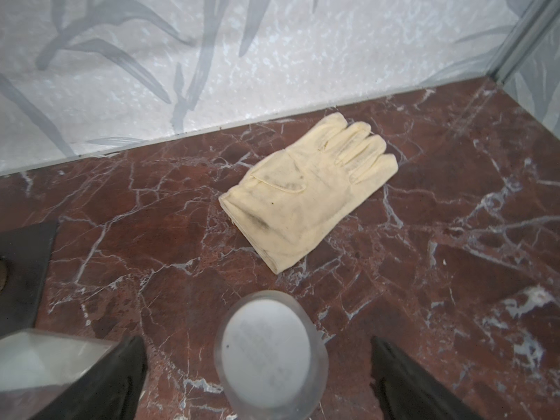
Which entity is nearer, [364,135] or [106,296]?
[106,296]

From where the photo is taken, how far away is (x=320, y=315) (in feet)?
0.858

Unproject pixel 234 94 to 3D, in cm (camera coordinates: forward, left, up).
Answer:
(40.0, 8.0, 18.4)

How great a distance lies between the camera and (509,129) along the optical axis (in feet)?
1.305

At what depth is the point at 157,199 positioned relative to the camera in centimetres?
33.3

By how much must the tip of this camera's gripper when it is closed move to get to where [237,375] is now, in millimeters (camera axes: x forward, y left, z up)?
(1, 8, -12)

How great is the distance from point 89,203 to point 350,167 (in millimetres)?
391

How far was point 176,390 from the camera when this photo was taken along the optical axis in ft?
0.734

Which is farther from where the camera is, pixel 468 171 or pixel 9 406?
pixel 468 171

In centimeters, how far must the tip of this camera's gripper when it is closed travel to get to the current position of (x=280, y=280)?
18.7

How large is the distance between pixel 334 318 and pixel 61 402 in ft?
0.794

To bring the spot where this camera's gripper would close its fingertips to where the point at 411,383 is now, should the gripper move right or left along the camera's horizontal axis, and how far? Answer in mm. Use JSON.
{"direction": "right", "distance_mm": 48}

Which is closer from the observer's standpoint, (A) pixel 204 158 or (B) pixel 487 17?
(A) pixel 204 158

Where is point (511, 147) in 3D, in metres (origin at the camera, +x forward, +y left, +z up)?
(0.380, -0.330, 0.084)

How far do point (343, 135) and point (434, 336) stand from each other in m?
0.265

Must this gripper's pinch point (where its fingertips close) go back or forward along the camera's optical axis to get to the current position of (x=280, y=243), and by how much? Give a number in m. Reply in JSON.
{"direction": "forward", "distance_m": 0.197}

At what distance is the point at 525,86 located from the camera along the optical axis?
0.478m

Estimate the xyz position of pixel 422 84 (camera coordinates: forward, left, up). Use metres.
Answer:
(0.465, -0.257, 0.213)

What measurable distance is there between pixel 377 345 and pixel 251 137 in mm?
350

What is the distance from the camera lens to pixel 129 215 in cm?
31.9

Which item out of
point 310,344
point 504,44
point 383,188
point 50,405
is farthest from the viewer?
point 504,44

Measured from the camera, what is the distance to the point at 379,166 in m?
0.349

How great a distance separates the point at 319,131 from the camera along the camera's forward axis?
38.4 centimetres

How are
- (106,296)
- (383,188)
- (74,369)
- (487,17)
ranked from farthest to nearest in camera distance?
(487,17) > (383,188) > (106,296) > (74,369)

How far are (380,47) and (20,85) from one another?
55.1 cm

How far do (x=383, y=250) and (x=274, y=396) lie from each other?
0.243 m

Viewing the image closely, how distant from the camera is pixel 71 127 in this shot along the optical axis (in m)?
0.362
